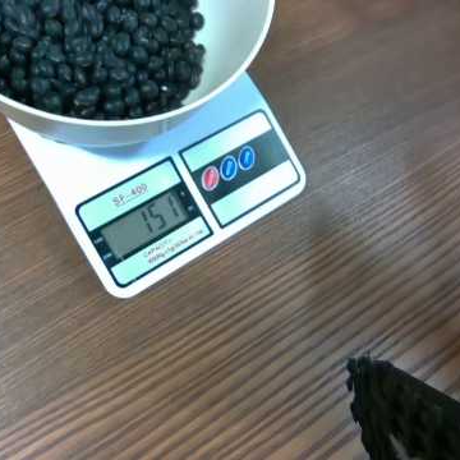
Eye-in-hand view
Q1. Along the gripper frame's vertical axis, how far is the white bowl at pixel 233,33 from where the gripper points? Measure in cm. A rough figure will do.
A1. The gripper should go 7 centimeters up.

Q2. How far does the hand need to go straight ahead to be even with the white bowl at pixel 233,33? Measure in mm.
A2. Approximately 185 millimeters.

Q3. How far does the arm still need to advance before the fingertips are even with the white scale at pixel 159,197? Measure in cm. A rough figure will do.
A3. Around 17 centimeters to go.

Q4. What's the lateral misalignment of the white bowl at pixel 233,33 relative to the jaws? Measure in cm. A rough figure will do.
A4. It comes to 4 centimeters to the right.

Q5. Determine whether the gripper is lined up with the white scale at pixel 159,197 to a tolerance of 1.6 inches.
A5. yep

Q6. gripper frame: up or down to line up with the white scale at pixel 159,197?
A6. It's down.

